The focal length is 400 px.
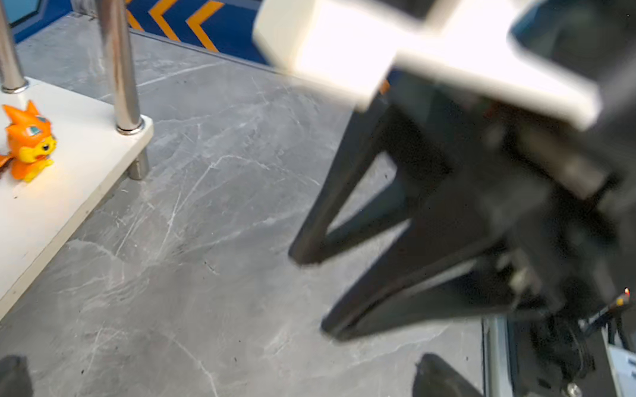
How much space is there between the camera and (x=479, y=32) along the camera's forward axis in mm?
107

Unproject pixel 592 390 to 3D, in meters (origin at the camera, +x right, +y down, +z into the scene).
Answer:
(0.204, 0.135, 0.393)

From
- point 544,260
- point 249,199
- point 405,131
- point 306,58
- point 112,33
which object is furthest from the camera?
point 249,199

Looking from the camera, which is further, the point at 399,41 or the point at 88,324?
the point at 88,324

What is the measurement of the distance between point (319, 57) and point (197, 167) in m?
0.39

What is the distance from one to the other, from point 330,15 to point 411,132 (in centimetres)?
9.7

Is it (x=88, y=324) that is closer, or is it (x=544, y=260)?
(x=544, y=260)

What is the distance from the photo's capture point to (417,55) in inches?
3.94

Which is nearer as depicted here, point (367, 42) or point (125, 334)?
point (367, 42)

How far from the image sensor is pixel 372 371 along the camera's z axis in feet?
1.18

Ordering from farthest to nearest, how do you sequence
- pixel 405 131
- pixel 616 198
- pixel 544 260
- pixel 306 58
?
pixel 405 131 > pixel 544 260 > pixel 616 198 > pixel 306 58

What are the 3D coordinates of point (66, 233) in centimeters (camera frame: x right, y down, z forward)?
(-21.0, 2.9, 30.0)

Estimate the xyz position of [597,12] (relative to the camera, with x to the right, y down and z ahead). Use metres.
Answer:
(0.084, -0.056, 0.144)

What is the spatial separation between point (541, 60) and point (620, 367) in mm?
365

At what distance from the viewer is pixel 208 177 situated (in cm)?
45.0

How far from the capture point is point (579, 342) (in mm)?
410

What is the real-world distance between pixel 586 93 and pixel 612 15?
0.03m

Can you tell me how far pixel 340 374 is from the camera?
0.35m

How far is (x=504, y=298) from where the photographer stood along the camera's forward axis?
16.7 cm

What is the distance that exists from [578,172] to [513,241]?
2.4 centimetres

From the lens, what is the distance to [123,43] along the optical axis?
0.31 m

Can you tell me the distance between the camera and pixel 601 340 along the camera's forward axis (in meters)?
0.43

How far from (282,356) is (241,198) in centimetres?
16.2
